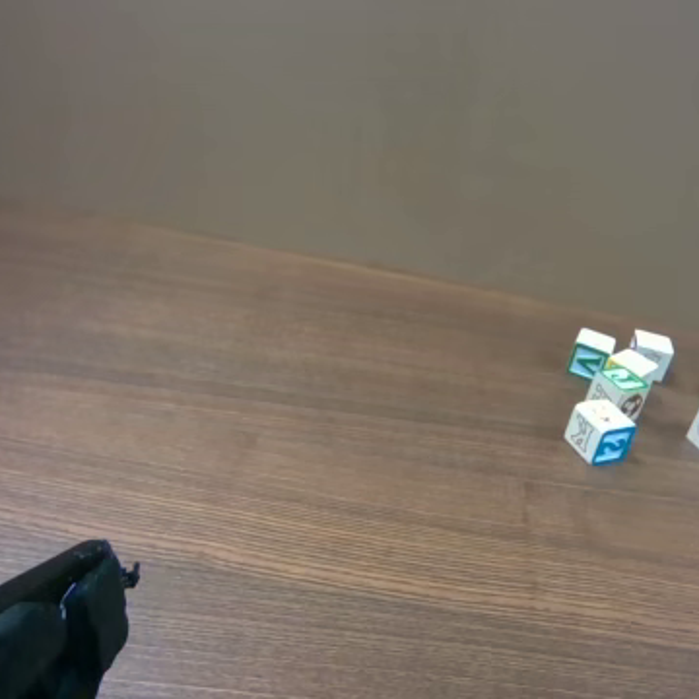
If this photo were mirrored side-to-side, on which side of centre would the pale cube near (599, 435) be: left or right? Left
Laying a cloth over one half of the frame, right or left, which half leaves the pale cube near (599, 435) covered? Right
